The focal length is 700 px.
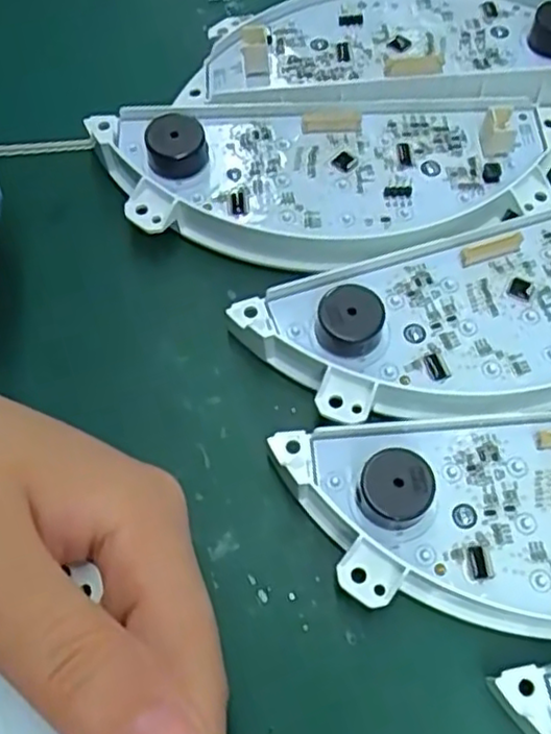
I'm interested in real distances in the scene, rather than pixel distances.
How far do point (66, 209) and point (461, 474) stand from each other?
180 mm

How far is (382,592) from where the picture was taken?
0.196 metres

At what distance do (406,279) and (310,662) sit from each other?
0.411ft

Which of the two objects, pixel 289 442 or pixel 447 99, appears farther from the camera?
pixel 447 99

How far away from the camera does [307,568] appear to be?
0.212 m

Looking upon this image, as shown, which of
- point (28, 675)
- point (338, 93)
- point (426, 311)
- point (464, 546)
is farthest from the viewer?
point (338, 93)

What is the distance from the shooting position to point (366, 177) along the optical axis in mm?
257

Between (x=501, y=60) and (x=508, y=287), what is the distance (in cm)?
10.3

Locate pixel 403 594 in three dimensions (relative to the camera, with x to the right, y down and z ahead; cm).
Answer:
(3.8, 6.7, 20.7)

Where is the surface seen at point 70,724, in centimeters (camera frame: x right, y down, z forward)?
(-3.4, 5.9, 11.8)

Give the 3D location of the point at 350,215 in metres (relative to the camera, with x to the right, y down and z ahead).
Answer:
(0.027, -0.054, 0.251)

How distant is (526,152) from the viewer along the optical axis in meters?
0.266

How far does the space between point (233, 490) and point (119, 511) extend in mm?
83

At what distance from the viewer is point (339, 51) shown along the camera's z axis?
28.2 cm

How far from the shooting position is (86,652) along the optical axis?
120mm

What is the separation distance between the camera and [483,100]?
0.887ft

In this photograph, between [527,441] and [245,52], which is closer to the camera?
[527,441]

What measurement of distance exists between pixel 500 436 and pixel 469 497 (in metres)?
0.022

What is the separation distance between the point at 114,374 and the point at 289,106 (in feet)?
0.396

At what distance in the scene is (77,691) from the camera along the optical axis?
0.383ft

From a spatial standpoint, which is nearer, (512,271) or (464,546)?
(464,546)

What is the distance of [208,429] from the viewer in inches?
9.28

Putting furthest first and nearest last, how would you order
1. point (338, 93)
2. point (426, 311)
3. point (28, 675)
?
point (338, 93) > point (426, 311) > point (28, 675)
